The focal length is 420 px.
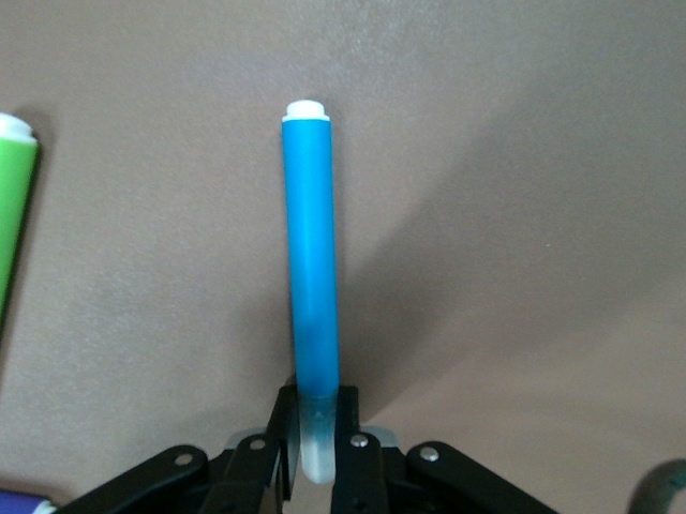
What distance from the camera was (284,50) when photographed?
0.134 meters

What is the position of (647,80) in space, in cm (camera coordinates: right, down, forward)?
(10.5, -6.2, 14.3)

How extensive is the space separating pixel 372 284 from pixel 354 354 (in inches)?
1.10

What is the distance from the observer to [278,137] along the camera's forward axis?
0.455 ft

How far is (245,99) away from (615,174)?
0.133m

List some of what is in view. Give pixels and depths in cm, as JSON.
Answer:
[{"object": "blue marker", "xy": [311, 268], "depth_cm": 13.4}]

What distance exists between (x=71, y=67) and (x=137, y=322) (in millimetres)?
87

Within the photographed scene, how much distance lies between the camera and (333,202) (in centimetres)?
14.4

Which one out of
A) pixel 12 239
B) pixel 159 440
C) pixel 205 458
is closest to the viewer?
pixel 205 458

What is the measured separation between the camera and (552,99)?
142mm

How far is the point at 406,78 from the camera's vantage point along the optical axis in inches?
5.43

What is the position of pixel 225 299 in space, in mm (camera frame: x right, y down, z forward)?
(-43, 15, 148)

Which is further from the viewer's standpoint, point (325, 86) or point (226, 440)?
point (226, 440)

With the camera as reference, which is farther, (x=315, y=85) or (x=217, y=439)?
(x=217, y=439)

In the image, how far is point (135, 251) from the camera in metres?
0.143

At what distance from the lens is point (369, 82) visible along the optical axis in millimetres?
137

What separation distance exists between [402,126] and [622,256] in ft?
0.318

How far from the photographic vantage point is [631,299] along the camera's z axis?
0.159m
